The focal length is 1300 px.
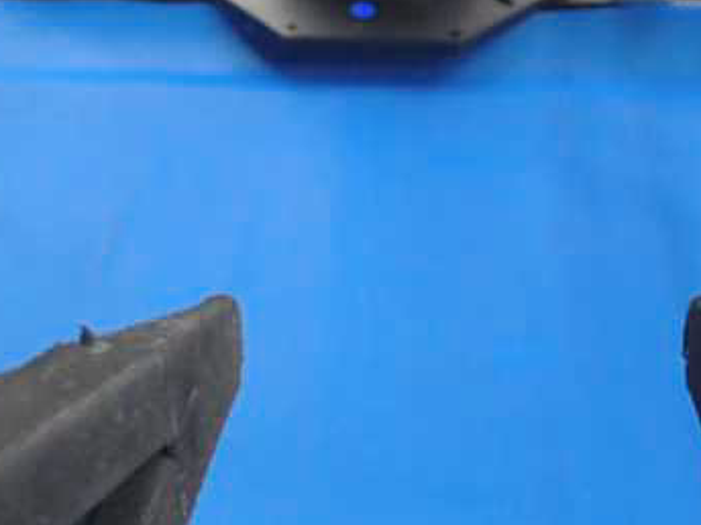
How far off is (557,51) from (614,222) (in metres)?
0.111

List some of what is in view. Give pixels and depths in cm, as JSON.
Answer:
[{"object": "blue cloth", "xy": [461, 330], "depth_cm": 50.0}]

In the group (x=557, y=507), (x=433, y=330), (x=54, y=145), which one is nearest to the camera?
(x=557, y=507)

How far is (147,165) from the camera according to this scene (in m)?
0.564

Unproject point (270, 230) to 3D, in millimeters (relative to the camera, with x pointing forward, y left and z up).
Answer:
(537, 33, 13)

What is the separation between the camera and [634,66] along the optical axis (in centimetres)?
61.6

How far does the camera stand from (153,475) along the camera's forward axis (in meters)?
0.143

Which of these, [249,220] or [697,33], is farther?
[697,33]

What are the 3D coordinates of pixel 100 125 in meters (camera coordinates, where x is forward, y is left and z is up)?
(0.583, 0.110, 0.061)

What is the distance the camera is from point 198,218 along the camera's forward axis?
542mm

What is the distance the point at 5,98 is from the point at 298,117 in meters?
0.132

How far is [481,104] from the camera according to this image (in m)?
0.599

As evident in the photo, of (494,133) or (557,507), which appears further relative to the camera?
(494,133)

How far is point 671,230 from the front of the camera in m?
0.541

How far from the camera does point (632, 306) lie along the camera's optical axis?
0.510m

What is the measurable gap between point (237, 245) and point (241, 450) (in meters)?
0.103

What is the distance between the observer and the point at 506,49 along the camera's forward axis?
61.6 centimetres

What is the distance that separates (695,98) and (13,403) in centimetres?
53.1
